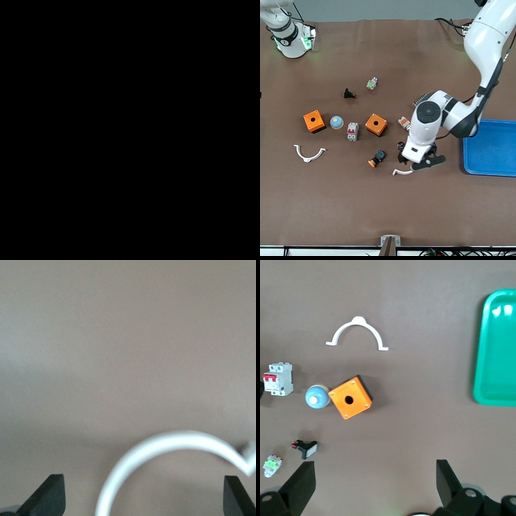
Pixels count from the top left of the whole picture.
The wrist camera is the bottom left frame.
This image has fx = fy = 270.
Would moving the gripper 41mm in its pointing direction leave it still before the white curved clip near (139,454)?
Yes
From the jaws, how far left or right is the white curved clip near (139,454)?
That's 9mm left.
